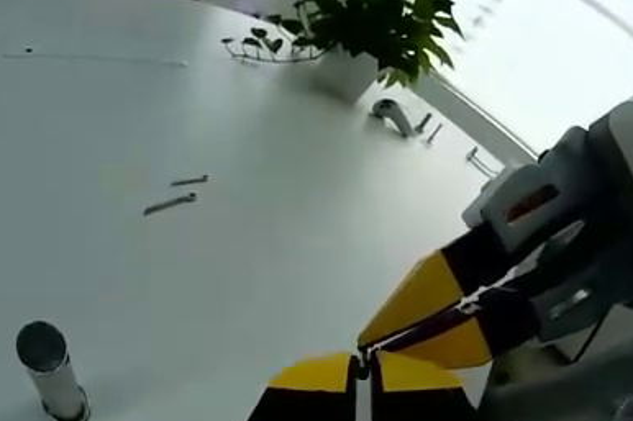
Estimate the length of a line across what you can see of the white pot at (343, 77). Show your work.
Physical span ~ 12.7 cm
Edges: (320, 61), (369, 85)
Apparent span = sqrt((369 - 320)**2 + (85 - 61)**2) = 55 px
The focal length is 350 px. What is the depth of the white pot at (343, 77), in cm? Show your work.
Depth = focal length * physical span / apparent span = 350 * 12.7 / 55 = 80.8 cm
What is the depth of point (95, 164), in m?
0.219
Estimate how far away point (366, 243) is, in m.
0.362
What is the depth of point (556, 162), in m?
0.126
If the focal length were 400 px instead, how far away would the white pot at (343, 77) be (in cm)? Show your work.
Depth = focal length * physical span / apparent span = 400 * 12.7 / 55 = 92.4 cm
